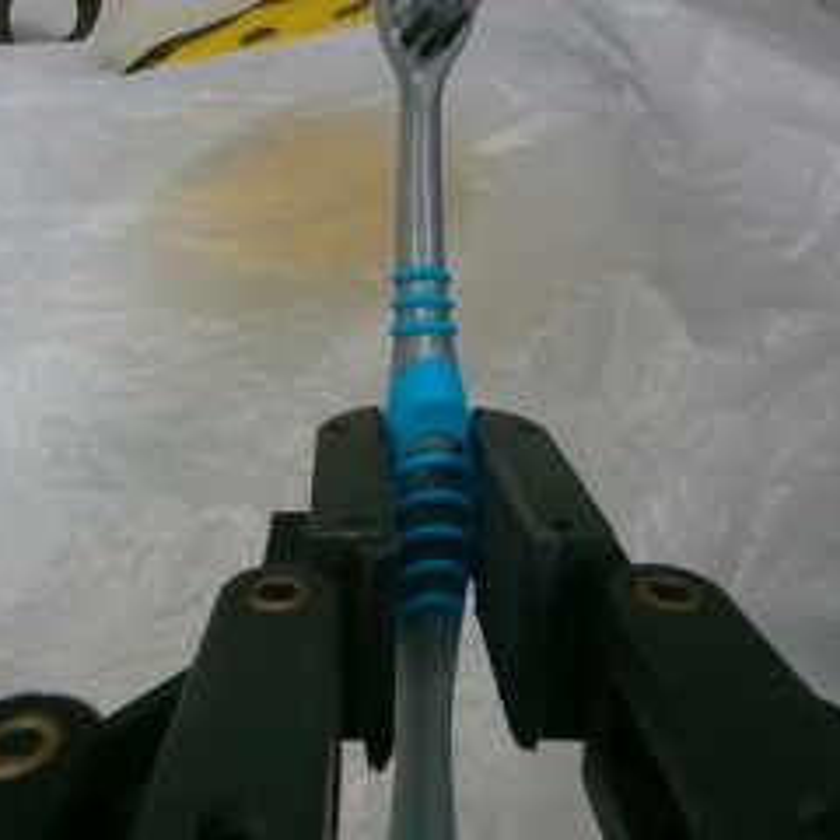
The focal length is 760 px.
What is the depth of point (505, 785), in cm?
18.0
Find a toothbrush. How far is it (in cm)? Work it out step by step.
Location: (428, 393)
Edge pixels: (386, 420), (467, 420)
Apparent size = 467 - 386 = 81 px
Actual size ≈ 1.2 cm
Distance = focal length × actual size / apparent size = 760 × 1.2 / 81 = 11.3 cm
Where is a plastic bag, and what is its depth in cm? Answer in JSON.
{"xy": [5, 309], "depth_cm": 24.0}
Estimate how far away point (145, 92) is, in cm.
29.3
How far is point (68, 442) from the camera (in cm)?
21.8
